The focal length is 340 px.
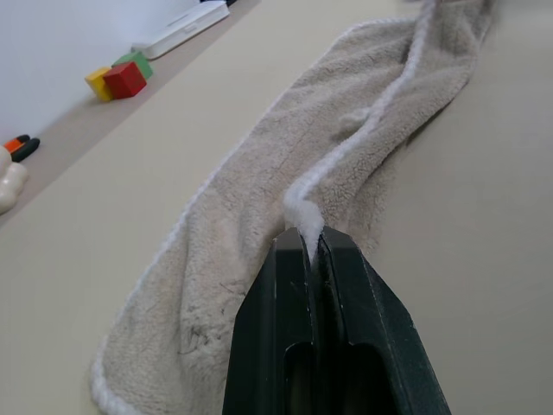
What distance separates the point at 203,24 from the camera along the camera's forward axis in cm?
66.3

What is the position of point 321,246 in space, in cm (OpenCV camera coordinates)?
(1.0, 0.9, 7.9)

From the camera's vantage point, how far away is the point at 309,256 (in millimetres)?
80

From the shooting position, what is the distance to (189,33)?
2.138 feet

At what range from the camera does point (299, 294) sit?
6.5 centimetres

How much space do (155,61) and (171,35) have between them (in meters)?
0.06

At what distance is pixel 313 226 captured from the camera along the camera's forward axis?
9.3 centimetres

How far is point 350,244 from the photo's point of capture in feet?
0.26

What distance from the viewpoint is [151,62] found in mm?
626

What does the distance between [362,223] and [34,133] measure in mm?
615

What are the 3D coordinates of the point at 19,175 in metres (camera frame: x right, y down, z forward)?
(-0.325, -0.043, 0.425)

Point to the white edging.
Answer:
(302, 212)

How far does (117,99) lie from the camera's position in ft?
1.78
